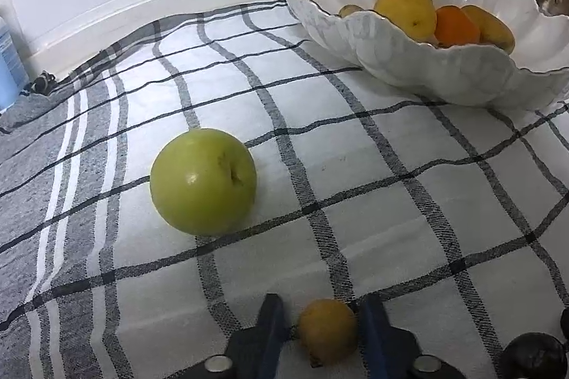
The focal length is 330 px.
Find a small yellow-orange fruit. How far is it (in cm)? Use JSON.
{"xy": [328, 330], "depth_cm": 10.5}
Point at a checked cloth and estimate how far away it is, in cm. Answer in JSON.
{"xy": [432, 190], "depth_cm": 16.5}
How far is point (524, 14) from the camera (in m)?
0.26
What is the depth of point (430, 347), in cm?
11.8
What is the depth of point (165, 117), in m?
0.21
